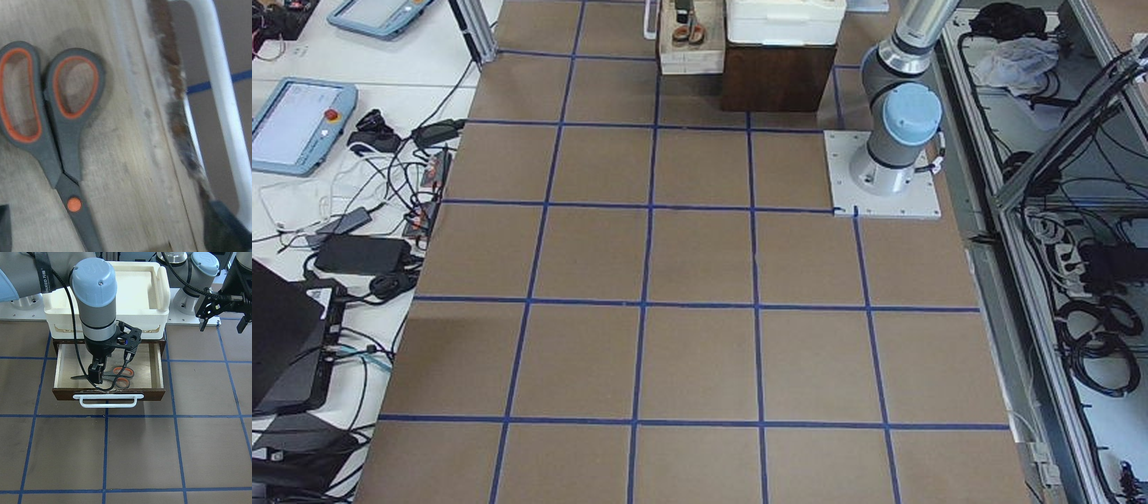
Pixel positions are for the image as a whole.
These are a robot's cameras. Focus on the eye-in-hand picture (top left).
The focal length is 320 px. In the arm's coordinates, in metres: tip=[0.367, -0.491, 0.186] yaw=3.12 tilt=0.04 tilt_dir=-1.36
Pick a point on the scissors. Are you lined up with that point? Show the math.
Scissors: at (49, 127)
Where the gripper would land: (99, 168)
Error right in the picture ≈ -0.035 m
Error up in the picture ≈ 0.031 m
Picture right, in the arm's axes = (cos(yaw), sin(yaw)) = (cos(3.12), sin(3.12)) = (-1.000, 0.022)
Picture up, in the arm's axes = (-sin(yaw), cos(yaw)) = (-0.022, -1.000)
Move = error right · picture right + error up · picture up = -0.035 · (-1.000, 0.022) + 0.031 · (-0.022, -1.000) = (0.034, -0.032) m
Goal = tip + move = (0.367, -0.491) + (0.034, -0.032) = (0.401, -0.523) m
Length of the move = √(0.034² + (-0.032)²) = 0.047 m
Lined up (within 0.02 m)? 0.047 ≥ 0.02, so no
